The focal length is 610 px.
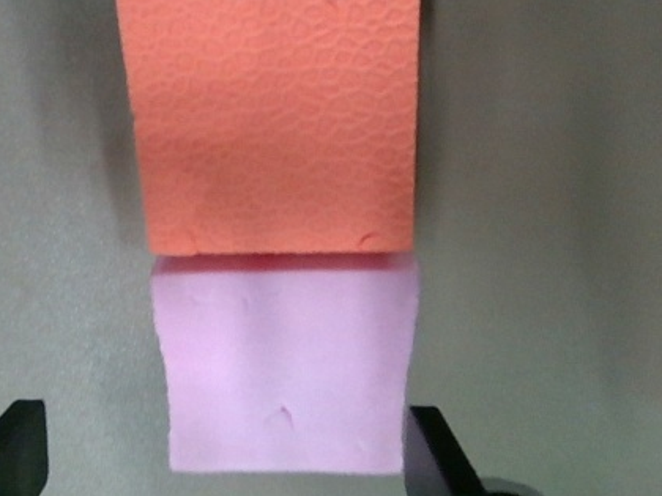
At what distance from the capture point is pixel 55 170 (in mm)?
179

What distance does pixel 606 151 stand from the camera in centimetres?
21.1

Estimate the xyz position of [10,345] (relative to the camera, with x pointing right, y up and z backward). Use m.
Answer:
(-0.109, -0.033, -0.199)

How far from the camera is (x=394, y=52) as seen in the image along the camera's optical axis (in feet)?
0.392

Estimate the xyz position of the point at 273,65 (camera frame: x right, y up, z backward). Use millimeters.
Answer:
(-11, 36, -119)

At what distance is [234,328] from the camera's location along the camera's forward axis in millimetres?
141

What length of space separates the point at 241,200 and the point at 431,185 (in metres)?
0.090

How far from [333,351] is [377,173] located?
0.142 ft

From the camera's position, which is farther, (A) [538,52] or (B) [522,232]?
(B) [522,232]

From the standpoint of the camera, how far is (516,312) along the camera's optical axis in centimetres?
23.0

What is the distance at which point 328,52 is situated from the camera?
119mm

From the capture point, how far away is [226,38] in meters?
0.116

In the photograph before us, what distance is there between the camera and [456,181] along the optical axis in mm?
205

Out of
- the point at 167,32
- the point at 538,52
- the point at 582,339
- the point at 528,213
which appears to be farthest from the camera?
the point at 582,339

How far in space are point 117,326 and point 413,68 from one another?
0.137 metres

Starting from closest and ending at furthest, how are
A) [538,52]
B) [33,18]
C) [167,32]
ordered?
[167,32] → [33,18] → [538,52]

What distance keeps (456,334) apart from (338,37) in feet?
0.459

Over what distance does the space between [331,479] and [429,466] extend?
4.80 inches

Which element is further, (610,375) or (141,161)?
(610,375)

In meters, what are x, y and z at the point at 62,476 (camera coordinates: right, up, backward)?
(-0.101, -0.086, -0.224)

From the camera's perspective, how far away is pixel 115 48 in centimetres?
16.9

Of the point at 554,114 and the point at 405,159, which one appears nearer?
the point at 405,159

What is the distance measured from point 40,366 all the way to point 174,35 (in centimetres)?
14.0
